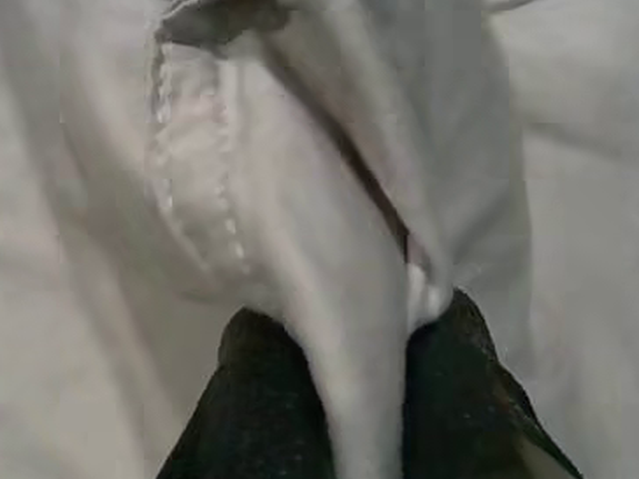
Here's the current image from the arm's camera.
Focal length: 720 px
Prompt: How far apart, point to point, are pixel 290,332 and pixel 553,379, in centimetres?
Response: about 18.4 cm

Prompt: checking depth order, pixel 553,379 or pixel 350,427 nearer the camera?
Response: pixel 350,427

Prompt: What's the camera depth reading for pixel 455,427, in centimetres?
Response: about 6.0 cm

Prompt: Are the camera and pixel 601,360 separated by more than 57 cm? Yes or no?
Response: no

